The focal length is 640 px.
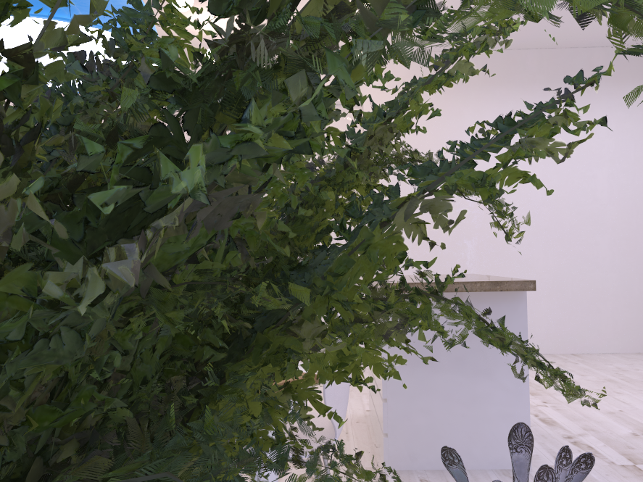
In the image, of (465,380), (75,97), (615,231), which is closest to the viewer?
(75,97)

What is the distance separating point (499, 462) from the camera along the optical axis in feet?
9.43

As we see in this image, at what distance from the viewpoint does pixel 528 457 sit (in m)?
0.48

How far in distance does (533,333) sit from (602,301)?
0.72 meters

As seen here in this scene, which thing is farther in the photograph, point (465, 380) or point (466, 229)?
point (466, 229)

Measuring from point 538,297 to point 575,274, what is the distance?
415 millimetres

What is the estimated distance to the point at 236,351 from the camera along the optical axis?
202mm

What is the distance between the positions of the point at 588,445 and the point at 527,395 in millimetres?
621

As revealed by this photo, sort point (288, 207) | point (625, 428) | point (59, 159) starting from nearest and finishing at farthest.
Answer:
1. point (59, 159)
2. point (288, 207)
3. point (625, 428)

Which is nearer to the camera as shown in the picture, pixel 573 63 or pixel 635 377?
pixel 635 377

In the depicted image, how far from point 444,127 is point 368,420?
11.1 feet

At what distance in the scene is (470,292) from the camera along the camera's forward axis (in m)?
2.89

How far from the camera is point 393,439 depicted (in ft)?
9.45

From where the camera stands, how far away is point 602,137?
20.4 ft

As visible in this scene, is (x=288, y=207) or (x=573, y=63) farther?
(x=573, y=63)

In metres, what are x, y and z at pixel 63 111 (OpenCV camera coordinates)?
(-0.09, -0.04, 0.21)

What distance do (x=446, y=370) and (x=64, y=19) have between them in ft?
7.28

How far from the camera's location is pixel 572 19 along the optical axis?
5.50 meters

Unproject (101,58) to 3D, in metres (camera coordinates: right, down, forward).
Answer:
(-0.58, -0.48, 1.69)

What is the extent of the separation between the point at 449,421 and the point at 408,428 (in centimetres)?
18

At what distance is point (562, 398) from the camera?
427 centimetres

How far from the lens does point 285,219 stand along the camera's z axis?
0.28m

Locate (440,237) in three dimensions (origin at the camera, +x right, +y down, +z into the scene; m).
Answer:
(1.14, -0.03, 6.20)
